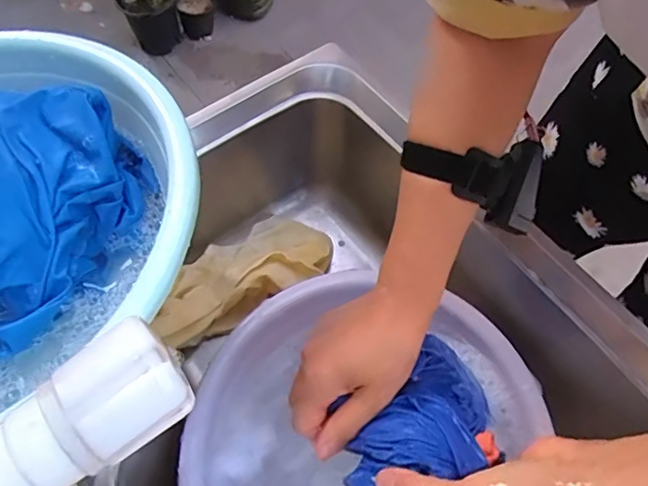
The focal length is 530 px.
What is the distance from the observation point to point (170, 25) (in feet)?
4.885

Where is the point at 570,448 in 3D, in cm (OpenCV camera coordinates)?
(15.1, 12.3, 33.5)

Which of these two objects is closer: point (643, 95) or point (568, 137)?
point (643, 95)

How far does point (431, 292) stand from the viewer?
388 mm

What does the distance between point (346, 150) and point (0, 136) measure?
367 millimetres

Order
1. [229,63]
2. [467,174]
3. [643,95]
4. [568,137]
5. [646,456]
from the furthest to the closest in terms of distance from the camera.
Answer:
[229,63], [568,137], [643,95], [467,174], [646,456]

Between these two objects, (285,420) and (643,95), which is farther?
(285,420)

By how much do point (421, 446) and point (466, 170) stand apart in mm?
187

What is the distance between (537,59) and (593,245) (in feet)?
1.441

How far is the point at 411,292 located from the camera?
38.7cm

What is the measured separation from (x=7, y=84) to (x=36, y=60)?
0.131 feet

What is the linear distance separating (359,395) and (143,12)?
4.506 feet

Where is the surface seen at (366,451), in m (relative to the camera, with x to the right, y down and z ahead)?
(0.031, 0.143, 0.392)

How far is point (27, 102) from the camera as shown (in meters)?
0.406

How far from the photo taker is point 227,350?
21.10 inches

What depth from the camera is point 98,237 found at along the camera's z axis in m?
0.417

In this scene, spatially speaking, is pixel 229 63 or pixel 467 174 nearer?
pixel 467 174

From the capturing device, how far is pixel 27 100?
405 millimetres

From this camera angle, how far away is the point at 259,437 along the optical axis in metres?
0.533

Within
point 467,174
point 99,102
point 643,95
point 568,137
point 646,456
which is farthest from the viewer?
point 568,137

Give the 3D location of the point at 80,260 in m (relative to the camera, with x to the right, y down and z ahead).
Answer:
(-0.181, 0.011, 0.411)

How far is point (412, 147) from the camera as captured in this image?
388 millimetres

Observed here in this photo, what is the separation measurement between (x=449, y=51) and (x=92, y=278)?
0.308 metres
